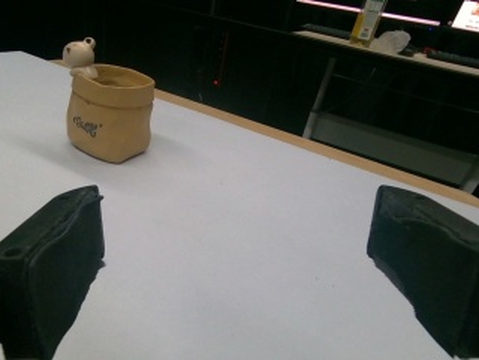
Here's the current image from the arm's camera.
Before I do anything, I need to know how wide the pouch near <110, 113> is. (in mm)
I'd estimate 79 mm.
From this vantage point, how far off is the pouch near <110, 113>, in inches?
Close to 11.6 in.
